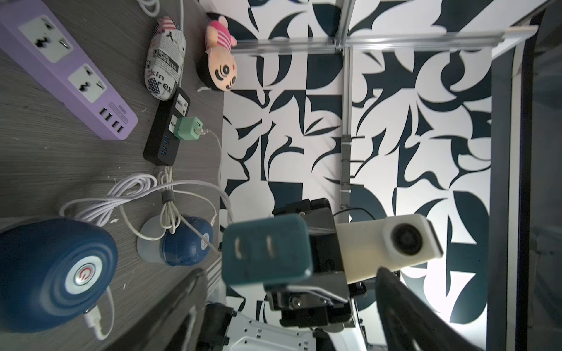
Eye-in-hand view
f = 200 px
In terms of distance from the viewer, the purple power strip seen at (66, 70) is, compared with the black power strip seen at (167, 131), closer.
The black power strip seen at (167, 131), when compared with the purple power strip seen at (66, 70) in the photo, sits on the right.
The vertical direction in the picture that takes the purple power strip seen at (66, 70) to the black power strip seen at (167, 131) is down.
